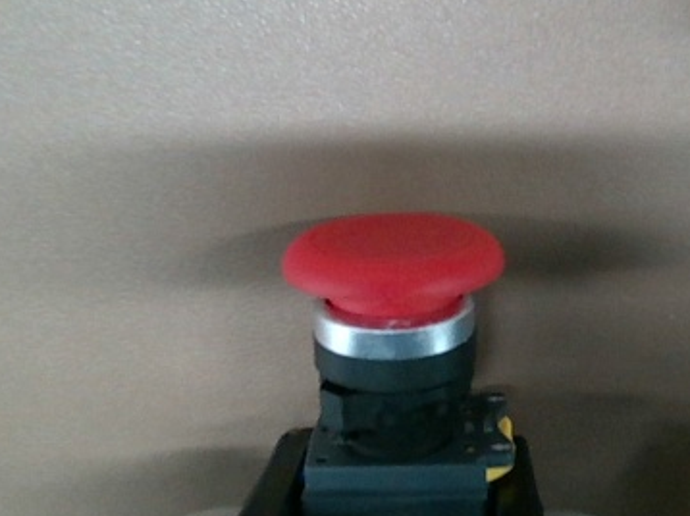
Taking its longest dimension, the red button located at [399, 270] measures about 38 millimeters.
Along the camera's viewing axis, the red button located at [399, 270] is 125 millimeters out.
